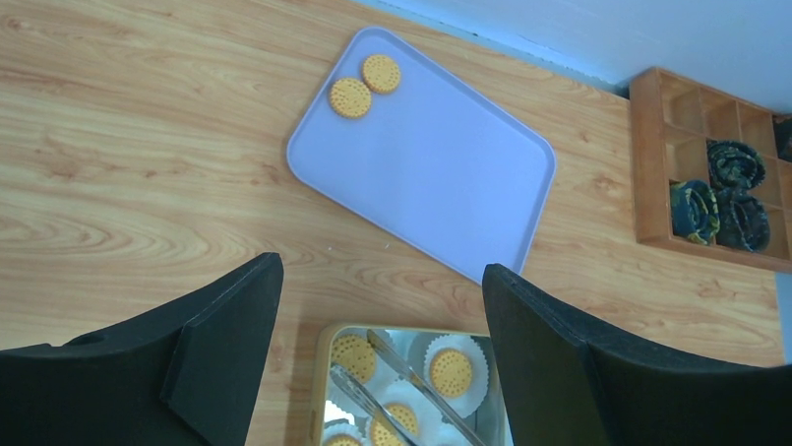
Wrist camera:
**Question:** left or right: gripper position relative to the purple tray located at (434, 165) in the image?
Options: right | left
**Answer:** left

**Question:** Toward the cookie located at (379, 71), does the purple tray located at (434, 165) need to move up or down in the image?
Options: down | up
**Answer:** up

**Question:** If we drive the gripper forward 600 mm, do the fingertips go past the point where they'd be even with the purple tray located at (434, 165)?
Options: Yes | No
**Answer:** Yes

